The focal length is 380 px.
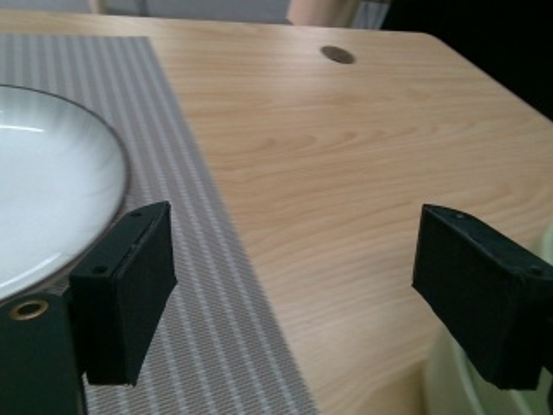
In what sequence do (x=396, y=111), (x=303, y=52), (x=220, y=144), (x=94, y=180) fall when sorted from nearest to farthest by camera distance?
(x=94, y=180) → (x=220, y=144) → (x=396, y=111) → (x=303, y=52)

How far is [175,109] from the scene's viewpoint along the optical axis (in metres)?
0.332

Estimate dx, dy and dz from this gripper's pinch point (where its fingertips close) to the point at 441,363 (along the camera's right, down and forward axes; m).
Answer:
(0.071, 0.066, 0.063)

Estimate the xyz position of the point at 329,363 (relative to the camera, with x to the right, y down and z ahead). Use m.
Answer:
(0.029, 0.087, 0.210)

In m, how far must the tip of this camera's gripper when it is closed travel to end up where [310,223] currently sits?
0.168

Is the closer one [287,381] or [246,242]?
[287,381]

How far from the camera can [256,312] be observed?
0.219 m

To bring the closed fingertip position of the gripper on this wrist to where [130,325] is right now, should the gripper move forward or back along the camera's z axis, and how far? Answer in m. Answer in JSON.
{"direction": "back", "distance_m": 0.040}

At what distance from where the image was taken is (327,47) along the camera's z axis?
510 millimetres

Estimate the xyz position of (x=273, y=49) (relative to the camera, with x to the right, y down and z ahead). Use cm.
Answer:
(-0.4, -19.8, 46.7)

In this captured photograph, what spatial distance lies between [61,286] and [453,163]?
36.4 centimetres

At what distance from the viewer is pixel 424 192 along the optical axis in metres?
0.342

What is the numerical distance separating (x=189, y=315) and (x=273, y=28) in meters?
0.434

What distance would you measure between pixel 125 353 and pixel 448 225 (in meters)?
0.076

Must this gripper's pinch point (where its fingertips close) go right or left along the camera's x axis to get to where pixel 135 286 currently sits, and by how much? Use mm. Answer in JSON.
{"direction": "left", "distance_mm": 35}

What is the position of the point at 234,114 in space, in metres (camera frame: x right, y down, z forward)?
(-0.040, -0.087, 0.349)

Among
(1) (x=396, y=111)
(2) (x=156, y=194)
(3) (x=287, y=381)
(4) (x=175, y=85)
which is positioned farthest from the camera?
(1) (x=396, y=111)

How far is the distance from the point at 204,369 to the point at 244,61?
0.345 metres

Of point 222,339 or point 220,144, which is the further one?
point 220,144

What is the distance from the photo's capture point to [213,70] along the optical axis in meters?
0.396

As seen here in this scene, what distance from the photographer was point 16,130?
0.251m

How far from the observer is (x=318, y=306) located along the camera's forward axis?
9.18 inches

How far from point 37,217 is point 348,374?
8.02 inches

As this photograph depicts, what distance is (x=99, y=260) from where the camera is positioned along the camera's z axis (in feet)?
0.236

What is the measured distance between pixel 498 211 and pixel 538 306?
0.325 meters

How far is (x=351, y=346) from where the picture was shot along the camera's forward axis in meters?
0.221

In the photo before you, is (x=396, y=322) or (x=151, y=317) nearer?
(x=151, y=317)
